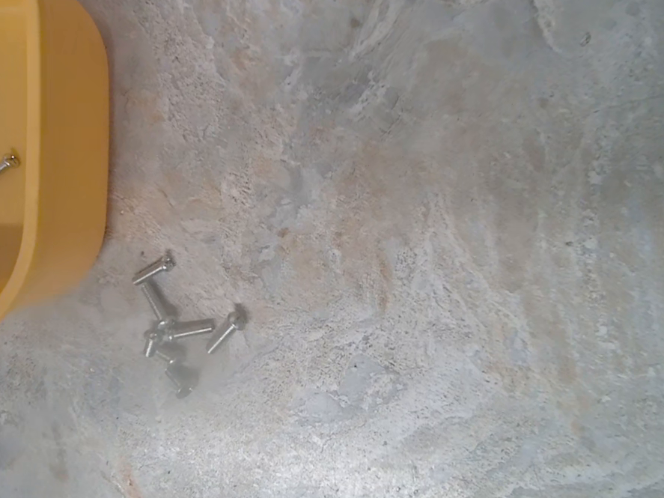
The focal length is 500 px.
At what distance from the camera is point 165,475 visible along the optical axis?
259 mm

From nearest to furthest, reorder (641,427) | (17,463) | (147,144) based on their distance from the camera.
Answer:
(641,427) < (147,144) < (17,463)

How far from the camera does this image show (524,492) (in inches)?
8.89

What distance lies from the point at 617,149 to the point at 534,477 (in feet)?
0.445

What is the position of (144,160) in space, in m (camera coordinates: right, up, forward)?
(-0.095, 0.041, 0.252)

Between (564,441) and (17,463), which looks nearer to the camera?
(564,441)

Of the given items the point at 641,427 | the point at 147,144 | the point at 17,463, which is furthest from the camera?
the point at 17,463

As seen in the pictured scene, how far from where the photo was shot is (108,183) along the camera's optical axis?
25.6cm

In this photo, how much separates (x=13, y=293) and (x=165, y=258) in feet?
0.237

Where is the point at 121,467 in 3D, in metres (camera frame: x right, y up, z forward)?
(-0.111, -0.107, 0.263)

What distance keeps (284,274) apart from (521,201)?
4.38 inches

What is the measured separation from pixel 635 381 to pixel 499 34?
148 mm

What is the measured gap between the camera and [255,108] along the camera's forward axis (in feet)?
0.787

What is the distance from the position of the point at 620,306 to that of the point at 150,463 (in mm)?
234

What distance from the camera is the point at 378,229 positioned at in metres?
0.232

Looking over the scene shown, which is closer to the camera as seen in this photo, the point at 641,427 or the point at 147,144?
the point at 641,427

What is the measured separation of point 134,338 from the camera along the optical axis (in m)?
0.258

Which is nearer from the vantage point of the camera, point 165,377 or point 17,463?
point 165,377

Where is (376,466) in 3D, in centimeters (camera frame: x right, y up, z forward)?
(2.0, -9.5, 23.8)

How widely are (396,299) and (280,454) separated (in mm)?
91

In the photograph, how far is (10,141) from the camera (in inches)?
10.36

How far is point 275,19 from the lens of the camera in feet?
0.773

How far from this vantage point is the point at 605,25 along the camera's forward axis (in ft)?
0.687
